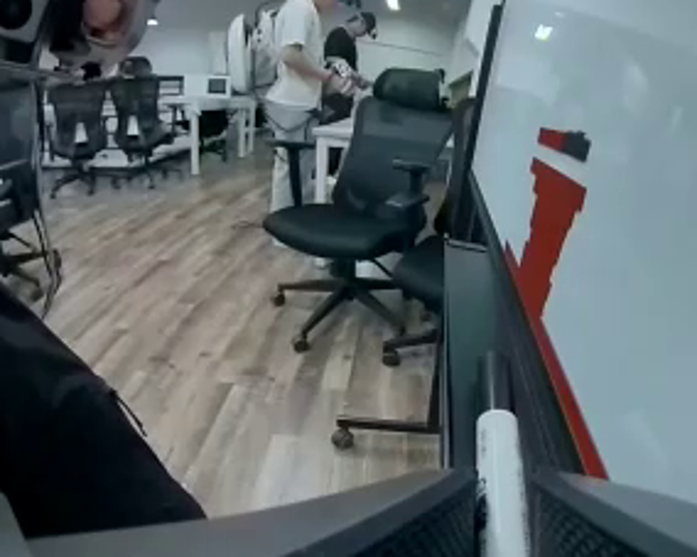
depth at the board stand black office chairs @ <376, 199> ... 1.640 metres
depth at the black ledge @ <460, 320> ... 0.228 metres
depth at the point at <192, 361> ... 1.471 metres
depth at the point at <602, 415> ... 0.102 metres
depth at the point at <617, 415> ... 0.093 metres
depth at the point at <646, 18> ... 0.100 metres
